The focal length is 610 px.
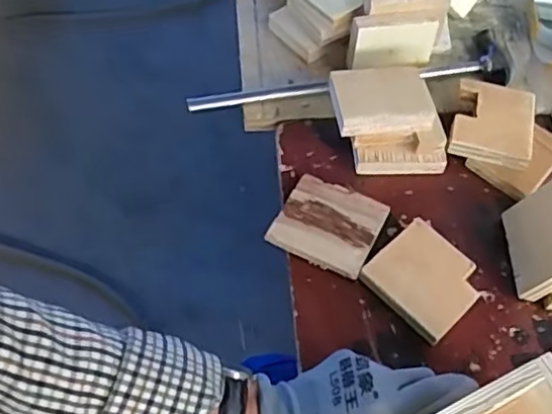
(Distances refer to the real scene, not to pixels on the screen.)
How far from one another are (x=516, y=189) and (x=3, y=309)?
1.542ft

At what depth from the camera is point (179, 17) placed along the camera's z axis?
1494mm

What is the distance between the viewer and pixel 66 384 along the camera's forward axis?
1.210 feet

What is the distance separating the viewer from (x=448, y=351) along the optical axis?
519mm

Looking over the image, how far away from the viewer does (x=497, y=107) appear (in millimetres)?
620

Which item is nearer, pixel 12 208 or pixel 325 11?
pixel 325 11

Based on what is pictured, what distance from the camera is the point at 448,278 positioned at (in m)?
0.531

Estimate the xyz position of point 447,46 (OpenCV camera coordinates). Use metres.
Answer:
(0.198, -0.184, 0.700)

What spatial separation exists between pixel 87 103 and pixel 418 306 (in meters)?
1.107

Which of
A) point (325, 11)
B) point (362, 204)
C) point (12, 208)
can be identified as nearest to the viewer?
point (362, 204)

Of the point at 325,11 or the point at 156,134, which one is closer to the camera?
the point at 325,11

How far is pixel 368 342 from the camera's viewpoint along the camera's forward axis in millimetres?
522

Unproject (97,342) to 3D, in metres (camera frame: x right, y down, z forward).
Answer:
(-0.109, 0.084, 0.389)

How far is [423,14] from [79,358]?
1.590 feet

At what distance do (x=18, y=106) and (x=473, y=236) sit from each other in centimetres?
114.4

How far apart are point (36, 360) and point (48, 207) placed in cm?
109.1

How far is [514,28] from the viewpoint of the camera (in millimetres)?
735

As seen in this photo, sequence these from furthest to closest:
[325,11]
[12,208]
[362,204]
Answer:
[12,208]
[325,11]
[362,204]

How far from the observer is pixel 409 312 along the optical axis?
1.707 ft

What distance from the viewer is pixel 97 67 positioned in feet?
4.761

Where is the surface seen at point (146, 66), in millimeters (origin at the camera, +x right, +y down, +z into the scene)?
(-296, -323, 1468)

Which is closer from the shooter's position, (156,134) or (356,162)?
(356,162)

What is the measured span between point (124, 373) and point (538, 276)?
352 millimetres
